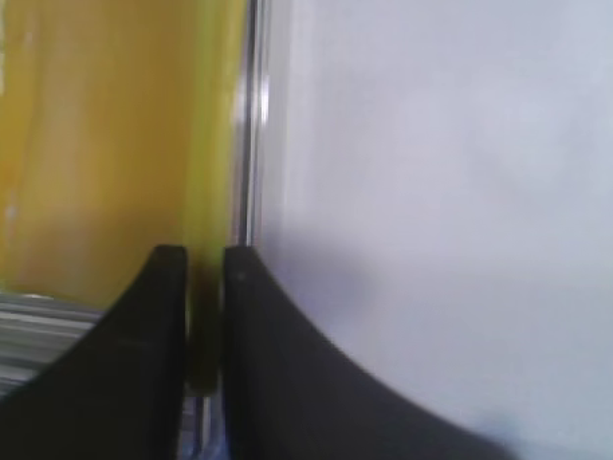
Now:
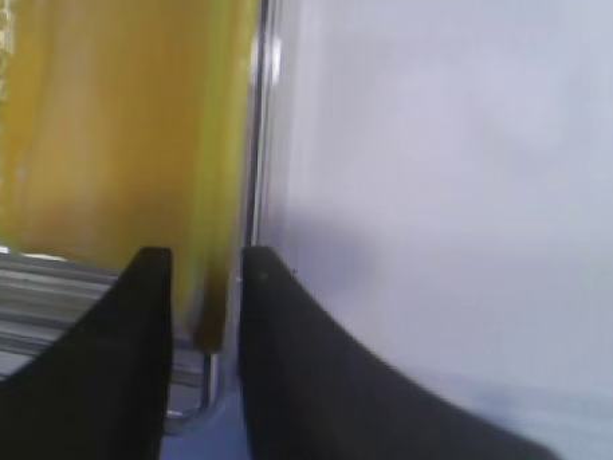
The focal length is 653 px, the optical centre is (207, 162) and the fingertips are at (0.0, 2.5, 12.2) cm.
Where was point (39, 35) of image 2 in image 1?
[28, 74]
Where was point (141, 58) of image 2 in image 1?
[129, 98]
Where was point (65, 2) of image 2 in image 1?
[53, 41]
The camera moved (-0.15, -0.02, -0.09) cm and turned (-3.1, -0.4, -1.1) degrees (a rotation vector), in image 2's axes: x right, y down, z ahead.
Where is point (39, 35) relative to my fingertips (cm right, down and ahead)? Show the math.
Match in image 1: (28, 74)
Lens distortion: small
Corrected for the turn = (28, 74) rotated by (3.1, 0.4, 1.1) degrees = (33, 35)
Parallax in x = 33 - 39 = -6 px, too small to triangulate
Depth by eye: about 17.7 cm
Right of the camera = (x - centre x) * depth / focal length = (39 - 207) * 17.7 / 653 = -4.6 cm
Down from the camera = (y - centre y) * depth / focal length = (35 - 162) * 17.7 / 653 = -3.4 cm
Offset = (right, down, depth) - fingertips = (-4.6, -3.4, 17.7) - (0.0, 2.5, 12.2) = (-4.6, -5.9, 5.5) cm
Is that point where the fingertips would close? no
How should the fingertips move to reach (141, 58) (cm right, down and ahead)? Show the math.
Match in image 1: (129, 98)
Lens distortion: small
Corrected for the turn = (129, 98) rotated by (3.1, 0.4, 1.1) degrees = (135, 61)
Parallax in x = 135 - 141 = -6 px, too small to triangulate
Depth by eye: about 15.8 cm
Right of the camera = (x - centre x) * depth / focal length = (141 - 207) * 15.8 / 653 = -1.6 cm
Down from the camera = (y - centre y) * depth / focal length = (58 - 162) * 15.8 / 653 = -2.5 cm
Offset = (right, down, depth) - fingertips = (-1.6, -2.5, 15.8) - (0.0, 2.5, 12.2) = (-1.6, -5.0, 3.6) cm
Is that point where the fingertips would close? no
